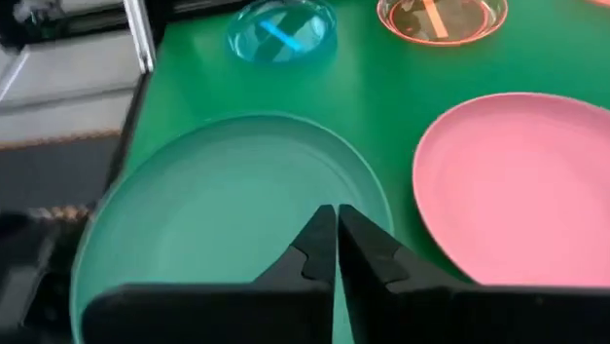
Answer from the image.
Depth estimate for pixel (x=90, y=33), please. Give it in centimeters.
49.6 cm
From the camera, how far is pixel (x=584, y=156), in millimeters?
265 mm
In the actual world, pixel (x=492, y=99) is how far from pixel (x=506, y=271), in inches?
6.1 in
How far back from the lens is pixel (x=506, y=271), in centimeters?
23.0 cm
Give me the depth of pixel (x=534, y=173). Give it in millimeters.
265 mm
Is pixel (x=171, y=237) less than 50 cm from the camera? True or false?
True
